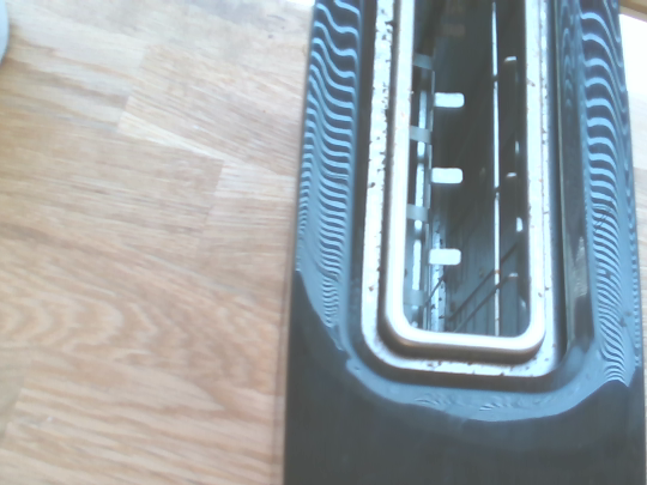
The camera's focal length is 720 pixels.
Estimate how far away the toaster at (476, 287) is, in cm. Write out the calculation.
Physical size ≈ 8.1 cm
Edges: (290, 287), (639, 287)
Apparent size = 639 − 290 = 349 px
Depth = focal length × physical size ÷ apparent size = 720 × 8.1 ÷ 349 = 16.7 cm
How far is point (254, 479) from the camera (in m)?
0.299
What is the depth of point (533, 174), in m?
0.177
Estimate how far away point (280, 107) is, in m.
0.350
